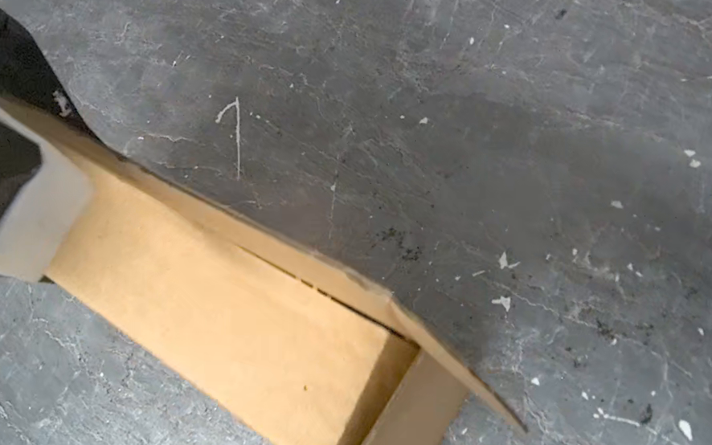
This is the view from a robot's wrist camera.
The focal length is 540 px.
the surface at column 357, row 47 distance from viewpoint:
16 inches.
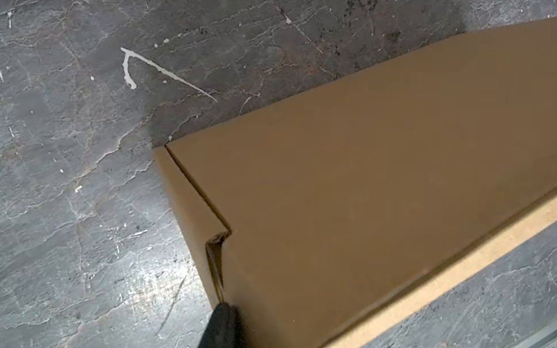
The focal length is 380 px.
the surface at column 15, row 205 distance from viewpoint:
9 inches.
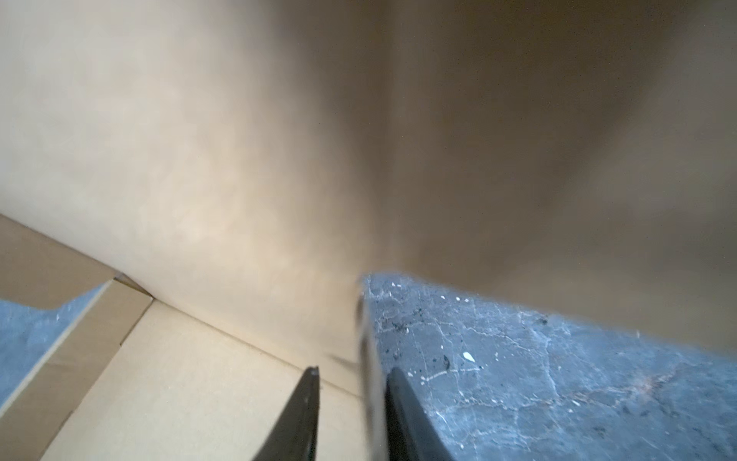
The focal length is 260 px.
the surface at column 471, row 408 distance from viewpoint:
8 inches.
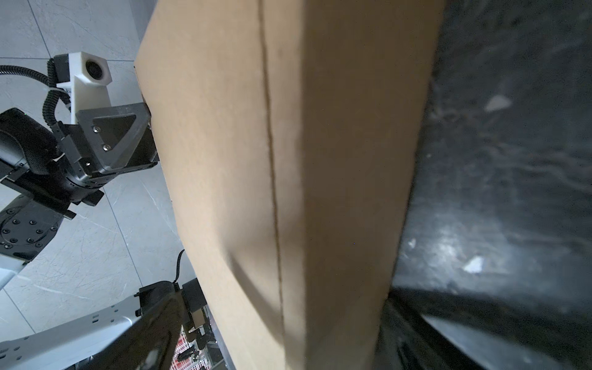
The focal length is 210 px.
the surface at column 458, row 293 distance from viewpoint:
3 inches.
